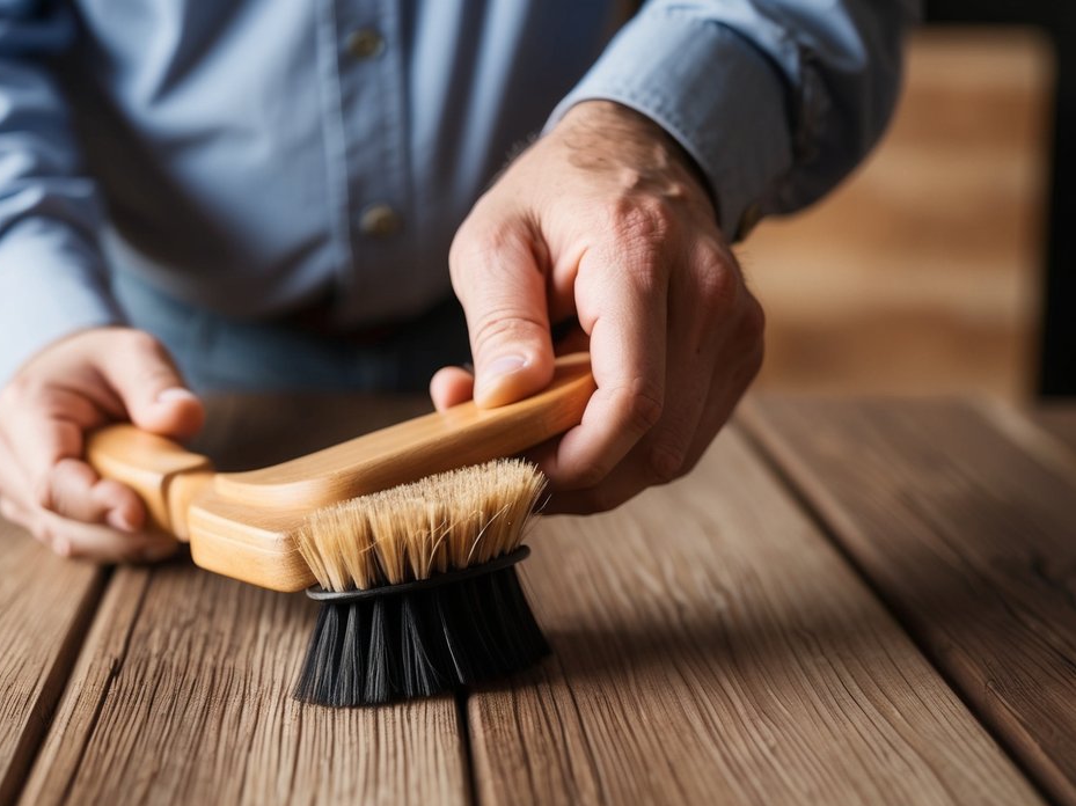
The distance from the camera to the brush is 83.5 cm.
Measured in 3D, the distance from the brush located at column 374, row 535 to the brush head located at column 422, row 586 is 3.4 cm.
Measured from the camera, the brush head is 85.2 cm away.
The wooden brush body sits 85.8 cm from the camera.
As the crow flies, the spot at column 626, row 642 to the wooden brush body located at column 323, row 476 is 16.1 cm.
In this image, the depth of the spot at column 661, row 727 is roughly 83.0 cm.
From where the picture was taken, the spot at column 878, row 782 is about 78.8 cm away.
